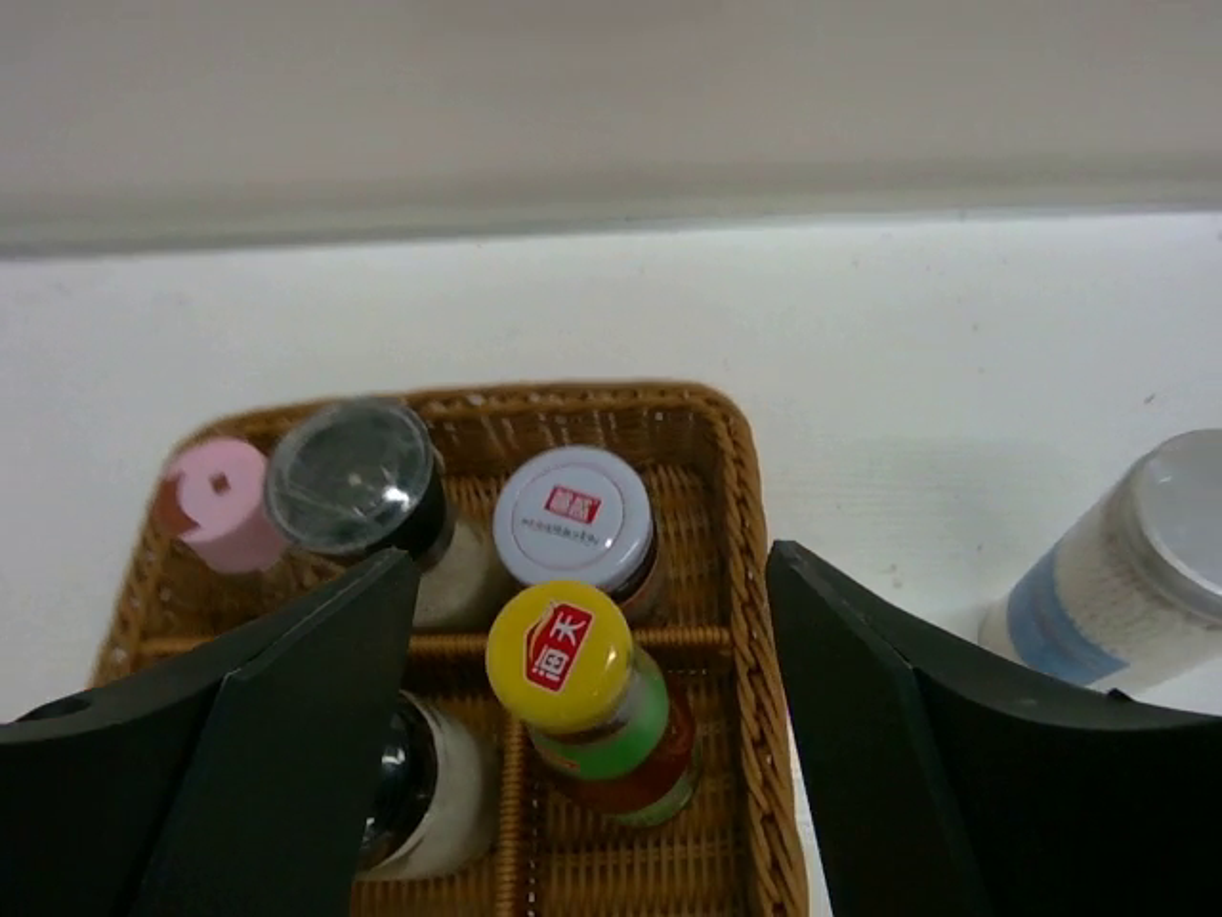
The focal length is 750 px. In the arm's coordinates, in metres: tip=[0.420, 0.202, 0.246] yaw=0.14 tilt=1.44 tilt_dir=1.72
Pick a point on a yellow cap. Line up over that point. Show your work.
Yellow cap: pixel (558, 660)
Spot straight below the gripper: (607, 610)
Gap right in the image ≈ -0.011 m
Gap up in the image ≈ -0.011 m
Image right, in the arm's axes = (cos(yaw), sin(yaw)) = (cos(0.14), sin(0.14)) = (0.990, 0.140)
Image up, in the arm's axes = (-sin(yaw), cos(yaw)) = (-0.140, 0.990)
Move = gap right × image right + gap up × image up = -0.011 × (0.990, 0.140) + (-0.011) × (-0.140, 0.990) = (-0.009, -0.012) m
New position = tip + move = (0.420, 0.202) + (-0.009, -0.012) = (0.411, 0.190) m
Length of the move = √((-0.009)² + (-0.012)²) = 0.015 m
Lined up before moving (within 0.02 m)? 0.015 < 0.02, so yes
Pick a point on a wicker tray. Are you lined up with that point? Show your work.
Wicker tray: pixel (728, 858)
Spot straight below the gripper: (607, 610)
Gap right in the image ≈ 0.023 m
Gap up in the image ≈ -0.035 m
Image right, in the arm's axes = (cos(yaw), sin(yaw)) = (cos(0.14), sin(0.14)) = (0.990, 0.140)
Image up, in the arm's axes = (-sin(yaw), cos(yaw)) = (-0.140, 0.990)
Move = gap right × image right + gap up × image up = 0.023 × (0.990, 0.140) + (-0.035) × (-0.140, 0.990) = (0.028, -0.031) m
New position = tip + move = (0.420, 0.202) + (0.028, -0.031) = (0.448, 0.171) m
Length of the move = √(0.028² + (-0.031)²) = 0.042 m
Lined up (within 0.02 m)? 0.042 ≥ 0.02, so no
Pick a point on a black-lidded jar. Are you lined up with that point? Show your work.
Black-lidded jar: pixel (354, 491)
Spot straight below the gripper: (607, 610)
Gap right in the image ≈ -0.095 m
Gap up in the image ≈ 0.070 m
Image right, in the arm's axes = (cos(yaw), sin(yaw)) = (cos(0.14), sin(0.14)) = (0.990, 0.140)
Image up, in the arm's axes = (-sin(yaw), cos(yaw)) = (-0.140, 0.990)
Move = gap right × image right + gap up × image up = -0.095 × (0.990, 0.140) + 0.070 × (-0.140, 0.990) = (-0.104, 0.056) m
New position = tip + move = (0.420, 0.202) + (-0.104, 0.056) = (0.316, 0.258) m
Length of the move = √((-0.104)² + 0.056²) = 0.118 m
Lined up (within 0.02 m)? 0.118 ≥ 0.02, so no
